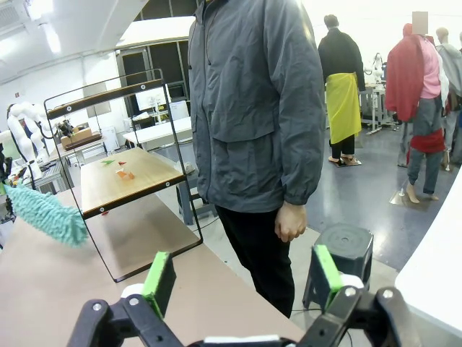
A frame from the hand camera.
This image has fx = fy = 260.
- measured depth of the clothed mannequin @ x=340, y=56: 2453 millimetres
